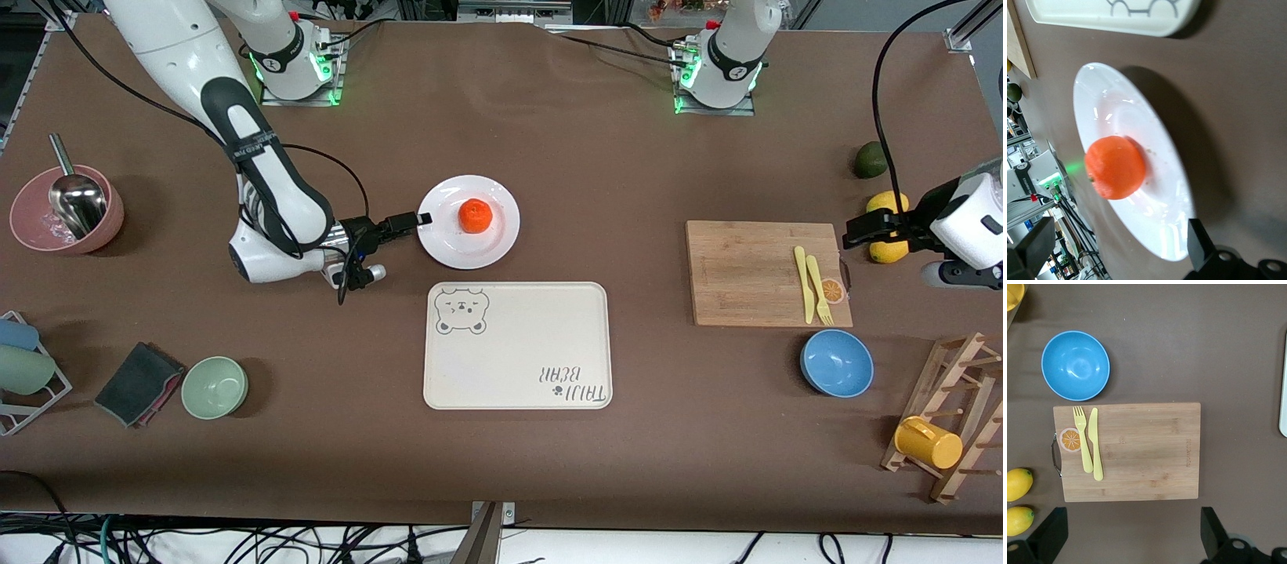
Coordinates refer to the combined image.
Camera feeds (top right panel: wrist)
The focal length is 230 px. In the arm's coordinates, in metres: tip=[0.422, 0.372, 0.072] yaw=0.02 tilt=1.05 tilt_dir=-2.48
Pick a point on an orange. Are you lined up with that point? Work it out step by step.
Orange: pixel (1115, 167)
Going straight down, the gripper lands at: (1194, 176)
Gap right in the image ≈ -0.071 m
Gap up in the image ≈ -0.022 m (measured parallel to the ground, though from here the point appears above the landing spot)
Image right, in the arm's axes = (cos(yaw), sin(yaw)) = (cos(0.02), sin(0.02)) = (1.000, 0.020)
Image up, in the arm's axes = (-sin(yaw), cos(yaw)) = (-0.020, 1.000)
Move = gap right × image right + gap up × image up = -0.071 × (1.000, 0.020) + (-0.022) × (-0.020, 1.000) = (-0.071, -0.023) m
New position = tip + move = (0.422, 0.372) + (-0.071, -0.023) = (0.351, 0.349) m
Distance to move = √((-0.071)² + (-0.023)²) = 0.075 m
Lined up (within 0.02 m)? 0.075 ≥ 0.02, so no
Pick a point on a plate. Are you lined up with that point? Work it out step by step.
Plate: pixel (1153, 224)
Going straight down, the gripper lands at: (1194, 176)
Gap right in the image ≈ -0.026 m
Gap up in the image ≈ -0.090 m
Image right, in the arm's axes = (cos(yaw), sin(yaw)) = (cos(0.02), sin(0.02)) = (1.000, 0.020)
Image up, in the arm's axes = (-sin(yaw), cos(yaw)) = (-0.020, 1.000)
Move = gap right × image right + gap up × image up = -0.026 × (1.000, 0.020) + (-0.090) × (-0.020, 1.000) = (-0.024, -0.091) m
New position = tip + move = (0.422, 0.372) + (-0.024, -0.091) = (0.398, 0.281) m
Distance to move = √((-0.024)² + (-0.091)²) = 0.094 m
Lined up (within 0.02 m)? 0.094 ≥ 0.02, so no
